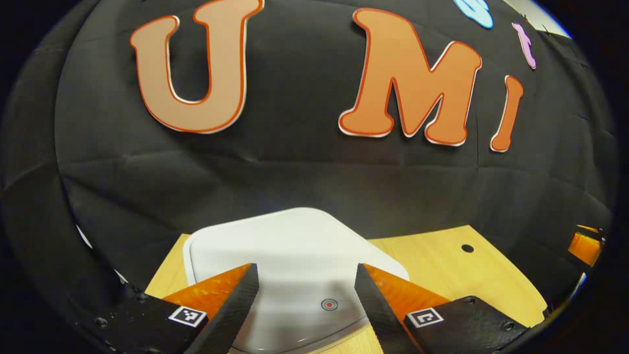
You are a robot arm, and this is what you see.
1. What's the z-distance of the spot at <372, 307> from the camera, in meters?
0.107m.
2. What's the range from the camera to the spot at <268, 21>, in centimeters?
29.8cm.
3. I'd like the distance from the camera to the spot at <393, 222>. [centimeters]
66.7cm.
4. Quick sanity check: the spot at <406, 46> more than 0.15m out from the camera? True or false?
True.
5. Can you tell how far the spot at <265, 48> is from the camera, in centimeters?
33.0cm.
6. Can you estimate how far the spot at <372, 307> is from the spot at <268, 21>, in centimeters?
49.9cm.
